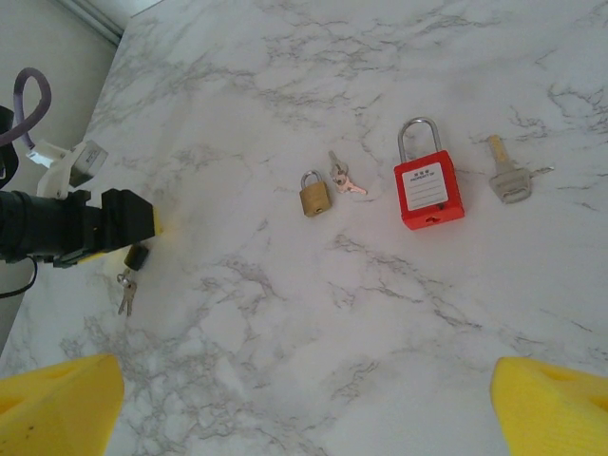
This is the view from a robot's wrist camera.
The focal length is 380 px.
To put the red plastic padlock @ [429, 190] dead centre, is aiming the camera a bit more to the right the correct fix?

yes

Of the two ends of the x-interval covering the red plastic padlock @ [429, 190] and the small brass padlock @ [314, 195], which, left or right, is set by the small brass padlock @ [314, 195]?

left

